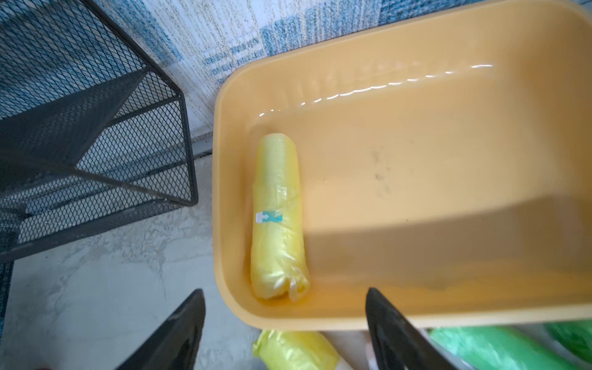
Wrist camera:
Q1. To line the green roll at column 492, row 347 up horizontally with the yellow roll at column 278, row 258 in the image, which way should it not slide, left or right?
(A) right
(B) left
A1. A

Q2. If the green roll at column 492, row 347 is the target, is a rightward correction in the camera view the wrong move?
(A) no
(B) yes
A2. A

